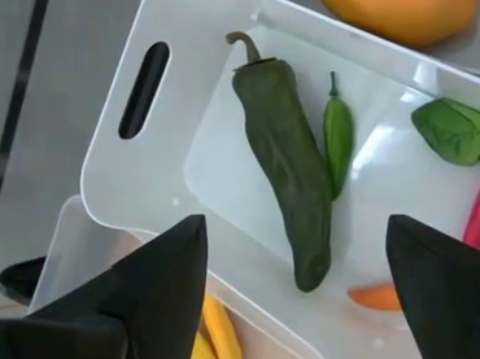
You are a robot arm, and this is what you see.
Operator: Suppose the dark green pepper located at x=278, y=132 got nudged directly toward the red-orange carrot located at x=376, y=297. Would it move to the left or right in the image?
Robot: right
Operator: If the red-orange carrot were moved farther out on its current side of the gripper, which way would it go in the image, right or left?
Robot: right
Operator: If the screen darkens row by row starting at the bottom, which of the dark green pepper located at x=278, y=132 or the red-orange carrot goes dark first?
Robot: the red-orange carrot
